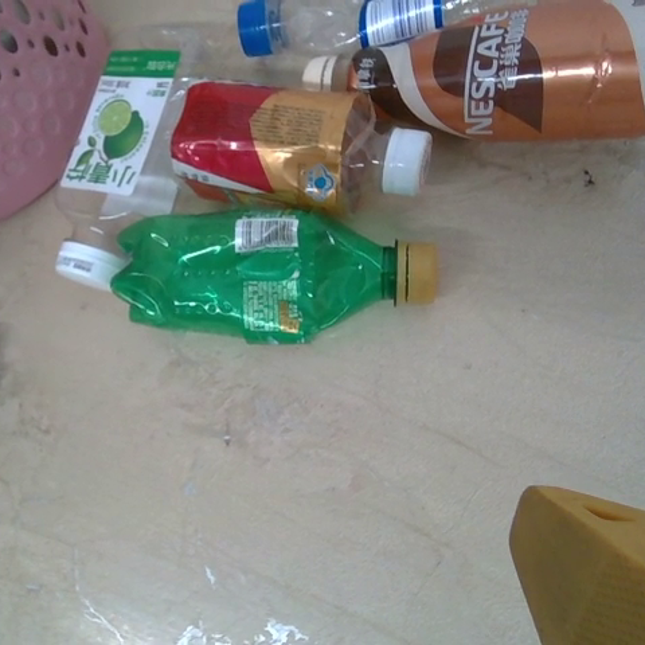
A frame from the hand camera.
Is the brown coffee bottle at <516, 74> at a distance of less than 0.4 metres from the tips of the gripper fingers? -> Yes.
